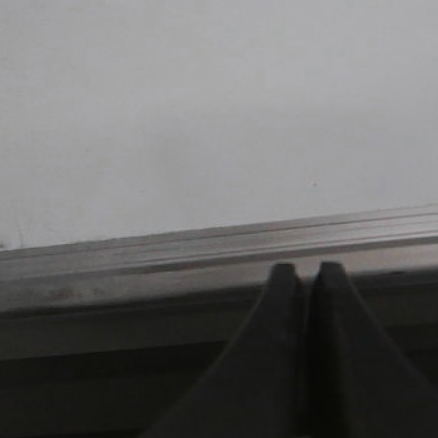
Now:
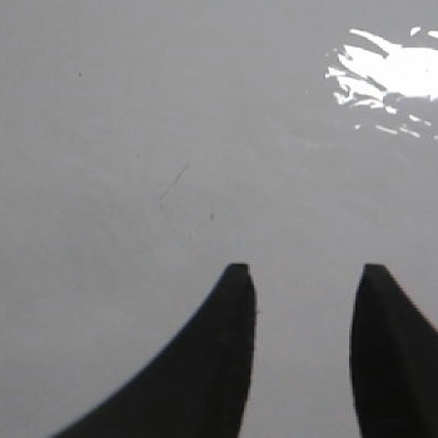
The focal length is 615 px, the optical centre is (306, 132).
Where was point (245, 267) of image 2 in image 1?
on the gripper
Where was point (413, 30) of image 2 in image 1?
out of view
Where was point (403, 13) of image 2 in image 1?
out of view
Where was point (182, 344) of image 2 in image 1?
on the gripper
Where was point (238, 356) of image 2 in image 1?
on the gripper
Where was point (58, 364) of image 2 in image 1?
[80, 54]
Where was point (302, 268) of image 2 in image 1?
out of view
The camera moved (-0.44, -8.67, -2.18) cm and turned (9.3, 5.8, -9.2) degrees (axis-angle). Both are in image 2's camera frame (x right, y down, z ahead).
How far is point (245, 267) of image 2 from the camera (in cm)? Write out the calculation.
In image 1: it moves with the camera, so can't triangulate
Depth by eye ≈ 10.8 cm
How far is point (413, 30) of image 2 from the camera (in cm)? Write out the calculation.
In image 1: out of view, so can't triangulate
Depth by eye ≈ 25.2 cm
